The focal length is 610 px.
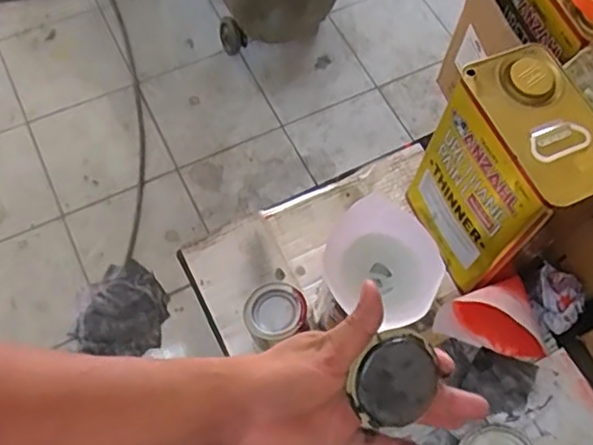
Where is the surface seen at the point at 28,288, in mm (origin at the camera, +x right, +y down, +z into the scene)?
(-601, 148, 1409)

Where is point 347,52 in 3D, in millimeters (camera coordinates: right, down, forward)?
(147, -492, 1744)

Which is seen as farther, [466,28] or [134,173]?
[134,173]

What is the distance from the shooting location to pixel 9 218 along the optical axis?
1.474m

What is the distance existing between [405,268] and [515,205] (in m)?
0.137

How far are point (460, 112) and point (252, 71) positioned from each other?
113.8cm

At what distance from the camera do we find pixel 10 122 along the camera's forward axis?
5.218 ft

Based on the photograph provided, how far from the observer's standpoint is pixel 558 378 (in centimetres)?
70.2

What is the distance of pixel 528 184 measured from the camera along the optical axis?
1.771ft

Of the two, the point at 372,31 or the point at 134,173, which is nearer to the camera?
the point at 134,173

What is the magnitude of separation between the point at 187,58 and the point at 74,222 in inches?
21.44

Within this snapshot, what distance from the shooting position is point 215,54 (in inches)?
66.92

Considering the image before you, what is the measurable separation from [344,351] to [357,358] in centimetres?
1.2

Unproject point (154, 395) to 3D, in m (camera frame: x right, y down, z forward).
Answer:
(-0.086, 0.106, 0.383)

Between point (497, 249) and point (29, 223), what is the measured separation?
46.67 inches

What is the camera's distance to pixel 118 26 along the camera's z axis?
172.0 cm

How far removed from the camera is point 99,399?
0.377m

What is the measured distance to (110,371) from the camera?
0.386 metres

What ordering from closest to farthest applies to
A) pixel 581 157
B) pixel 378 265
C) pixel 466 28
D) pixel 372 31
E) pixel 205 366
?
1. pixel 205 366
2. pixel 581 157
3. pixel 378 265
4. pixel 466 28
5. pixel 372 31

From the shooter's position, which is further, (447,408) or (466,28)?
(466,28)

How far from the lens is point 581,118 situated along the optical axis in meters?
0.569

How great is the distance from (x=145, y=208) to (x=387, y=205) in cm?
102.5

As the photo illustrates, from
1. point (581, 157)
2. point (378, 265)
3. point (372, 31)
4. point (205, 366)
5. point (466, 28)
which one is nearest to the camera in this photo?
point (205, 366)
